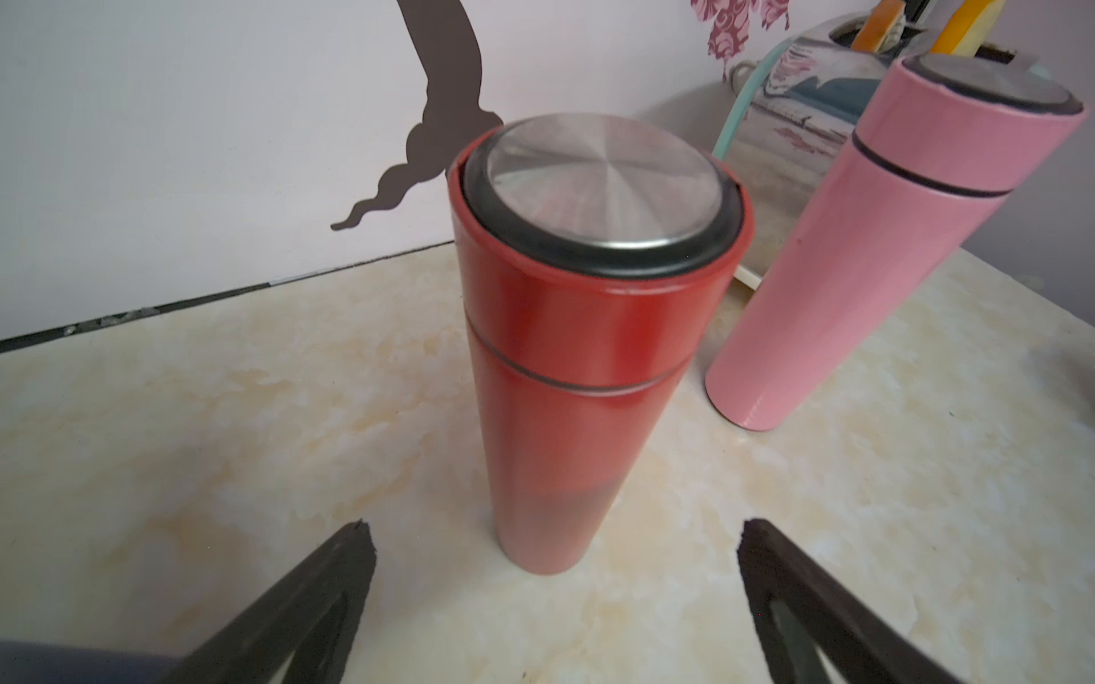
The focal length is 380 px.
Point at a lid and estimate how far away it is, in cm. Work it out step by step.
Pixel: (591, 191)
Edge pixels: (465, 168), (741, 223)
Span in pixels = sqrt((741 - 465)^2 + (223 - 168)^2) = 281 px
Actual span: about 5.6 cm
Depth = focal length * actual span / span in pixels = 380 * 5.6 / 281 = 7.6 cm
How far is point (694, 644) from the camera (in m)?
0.211
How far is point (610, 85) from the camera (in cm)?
40.7
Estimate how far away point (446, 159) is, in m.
0.382
